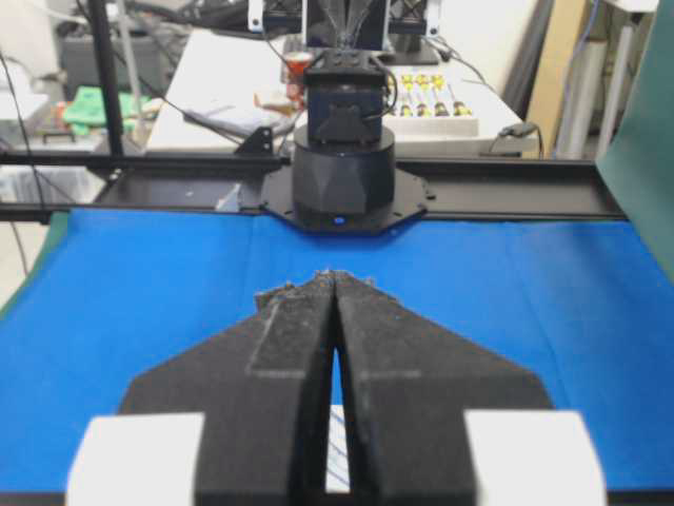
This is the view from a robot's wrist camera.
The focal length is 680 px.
Q1. Report the depth value at the surface at column 379, row 210. Measure in inches.
A1. 31.0 in

Q2. Report the depth value at the surface at column 70, row 294. Measure in inches.
A2. 26.5 in

Q3. Report the depth value at the surface at column 635, row 224. Measure in inches.
A3. 30.6 in

Q4. Report the depth value at the surface at column 305, row 259. Measure in inches.
A4. 28.5 in

Q5. Report the depth value at the surface at column 230, row 292. Measure in inches.
A5. 26.5 in

Q6. Report the depth value at the surface at column 637, row 267. Measure in inches.
A6. 28.0 in

Q7. Find the distance between the surface at column 647, row 400 and the camera. Measure in inches.
A7. 21.4 in

